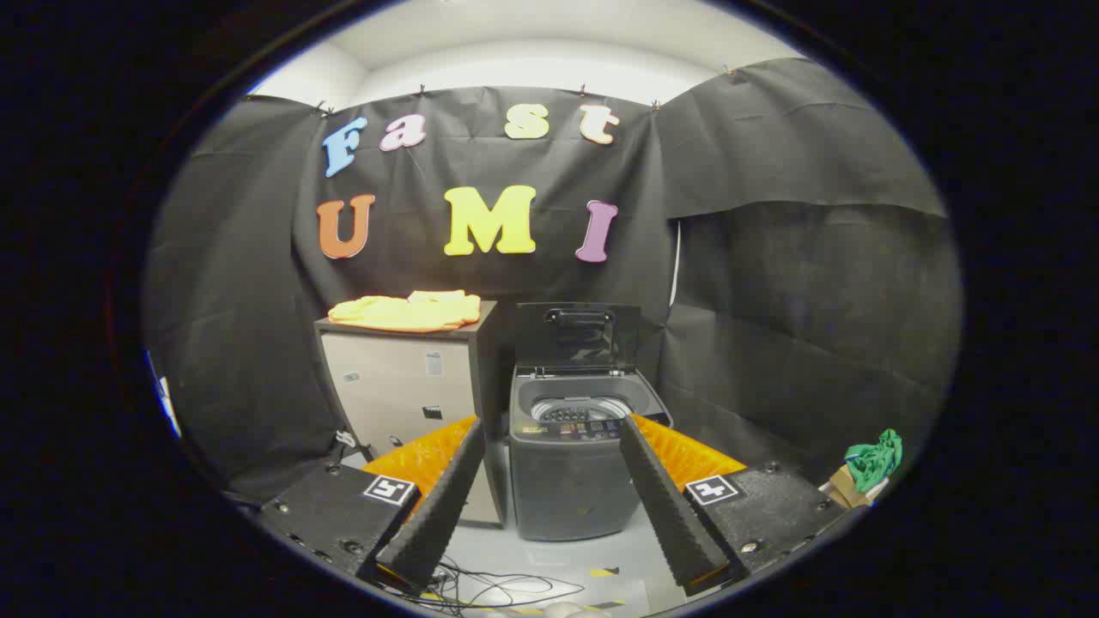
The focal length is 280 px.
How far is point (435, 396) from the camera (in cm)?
50.2
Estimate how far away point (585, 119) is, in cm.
90.9
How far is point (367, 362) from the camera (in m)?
0.462
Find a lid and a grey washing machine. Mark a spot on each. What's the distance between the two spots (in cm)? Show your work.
Lid: at (578, 336), depth: about 76.4 cm
Grey washing machine: at (581, 387), depth: about 75.9 cm
Gap across the image: about 17.0 cm
Depth gap = 76.4 - 75.9 = 0.5 cm
Total distance = sqrt(gap across the image^2 + depth gap^2) = sqrt(17.0^2 + 0.5^2) = 17.0 cm
